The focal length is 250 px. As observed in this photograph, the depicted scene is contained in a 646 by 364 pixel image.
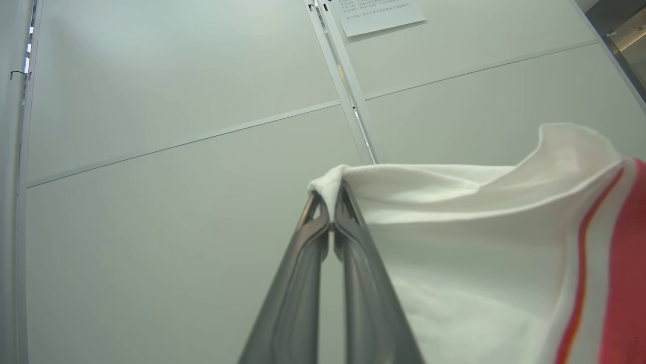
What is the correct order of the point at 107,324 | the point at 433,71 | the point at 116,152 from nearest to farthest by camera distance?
the point at 107,324 < the point at 116,152 < the point at 433,71

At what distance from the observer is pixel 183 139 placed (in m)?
0.547

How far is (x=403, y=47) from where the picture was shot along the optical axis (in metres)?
0.626

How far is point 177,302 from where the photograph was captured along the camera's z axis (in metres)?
0.468

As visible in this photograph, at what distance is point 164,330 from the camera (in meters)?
0.457

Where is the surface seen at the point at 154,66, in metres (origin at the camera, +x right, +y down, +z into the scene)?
(-0.406, -0.261, 0.587)

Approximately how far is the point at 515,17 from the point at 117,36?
1.061 m

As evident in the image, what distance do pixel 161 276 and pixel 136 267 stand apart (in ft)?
0.180

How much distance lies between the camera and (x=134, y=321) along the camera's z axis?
45.9 cm

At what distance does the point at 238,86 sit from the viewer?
1.928 feet

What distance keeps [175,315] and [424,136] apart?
64.4cm

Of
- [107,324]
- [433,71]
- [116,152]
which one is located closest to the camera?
[107,324]

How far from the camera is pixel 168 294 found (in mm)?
470

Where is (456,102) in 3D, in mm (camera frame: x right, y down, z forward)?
(328, -176, 597)

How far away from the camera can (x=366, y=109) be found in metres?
0.588

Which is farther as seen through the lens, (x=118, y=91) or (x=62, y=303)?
(x=118, y=91)

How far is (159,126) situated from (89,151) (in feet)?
0.535

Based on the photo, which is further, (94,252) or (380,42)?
(380,42)

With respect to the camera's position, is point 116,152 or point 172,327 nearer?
point 172,327

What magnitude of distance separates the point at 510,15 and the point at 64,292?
4.117ft

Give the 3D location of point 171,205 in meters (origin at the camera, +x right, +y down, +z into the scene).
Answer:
(-0.312, 0.063, 0.511)

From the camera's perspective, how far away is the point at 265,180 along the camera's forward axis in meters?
0.530

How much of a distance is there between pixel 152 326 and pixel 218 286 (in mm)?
144
